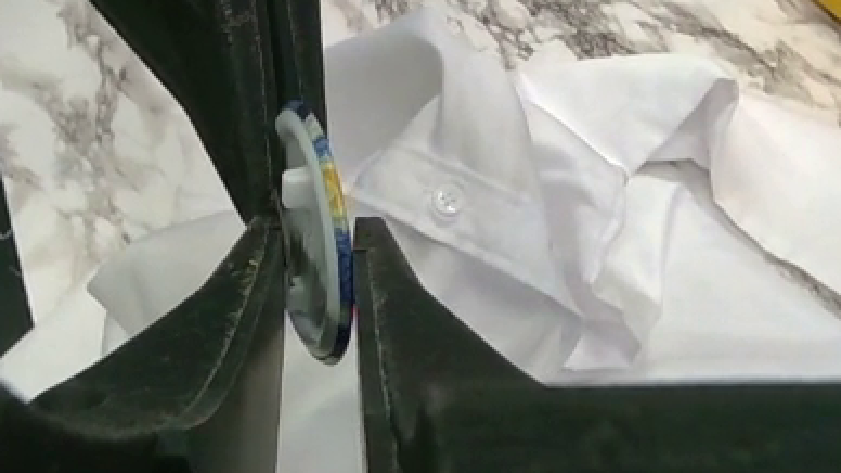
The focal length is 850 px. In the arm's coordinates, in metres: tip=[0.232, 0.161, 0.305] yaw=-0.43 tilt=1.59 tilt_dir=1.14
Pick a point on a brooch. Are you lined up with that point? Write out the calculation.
Brooch: pixel (317, 231)
Going straight down, the gripper lands at: (322, 238)
Offset right in the picture ≈ 0.002 m
Offset up in the picture ≈ -0.008 m
Picture right, in the arm's axes = (cos(yaw), sin(yaw)) = (cos(-0.43), sin(-0.43)) = (0.909, -0.417)
Picture up, in the arm's axes = (-sin(yaw), cos(yaw)) = (0.417, 0.909)
Move = offset right × picture right + offset up × picture up = 0.002 × (0.909, -0.417) + (-0.008) × (0.417, 0.909) = (-0.002, -0.008) m
Goal = tip + move = (0.232, 0.161) + (-0.002, -0.008) = (0.230, 0.153) m
Distance to move = √((-0.002)² + (-0.008)²) = 0.008 m
Lined up (within 0.02 m)? 0.008 < 0.02, so yes
